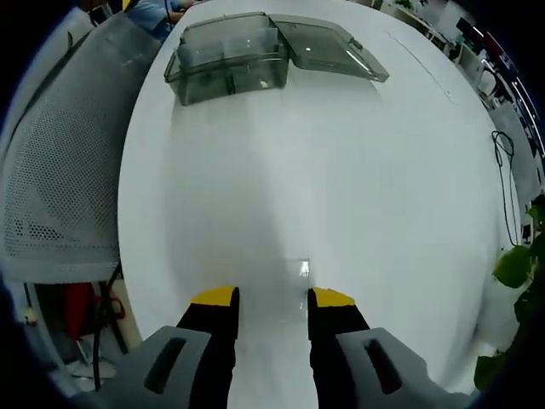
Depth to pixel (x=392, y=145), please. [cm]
14.5 centimeters

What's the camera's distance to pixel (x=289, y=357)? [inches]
4.2 inches

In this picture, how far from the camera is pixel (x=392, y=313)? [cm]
11.3 centimeters

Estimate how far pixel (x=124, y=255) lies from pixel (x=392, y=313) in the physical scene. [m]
0.249 meters

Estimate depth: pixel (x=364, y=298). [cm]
11.7 centimeters

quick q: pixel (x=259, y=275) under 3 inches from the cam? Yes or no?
no

